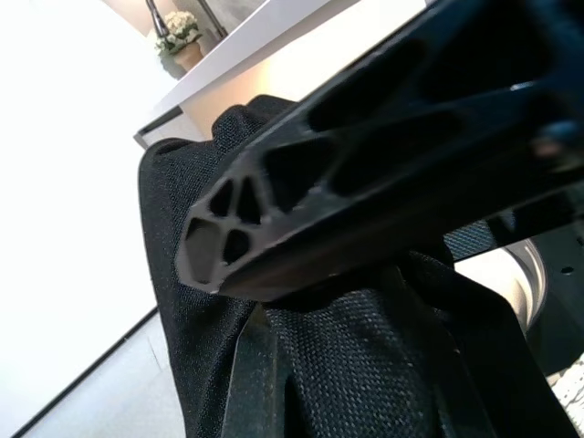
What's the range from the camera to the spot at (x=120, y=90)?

It's about 58.5 in away.

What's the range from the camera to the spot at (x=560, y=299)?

It's about 14.1 in away.

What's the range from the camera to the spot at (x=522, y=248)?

It's about 13.4 in away.

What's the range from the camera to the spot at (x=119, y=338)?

It's about 63.8 in away.

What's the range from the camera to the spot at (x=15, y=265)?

It's about 54.2 in away.

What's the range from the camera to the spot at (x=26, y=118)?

It's about 52.6 in away.

